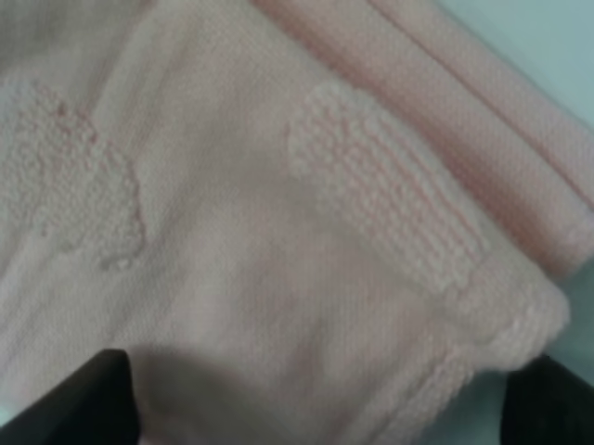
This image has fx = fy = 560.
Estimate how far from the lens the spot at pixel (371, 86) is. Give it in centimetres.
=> 10.6 cm or so.
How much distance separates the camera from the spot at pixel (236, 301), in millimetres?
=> Roughly 113 mm.
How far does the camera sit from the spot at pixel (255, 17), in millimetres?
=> Approximately 103 mm.
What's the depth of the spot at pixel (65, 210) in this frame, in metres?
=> It's 0.118 m away.
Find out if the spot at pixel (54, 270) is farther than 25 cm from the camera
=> No
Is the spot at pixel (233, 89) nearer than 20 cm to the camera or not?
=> Yes
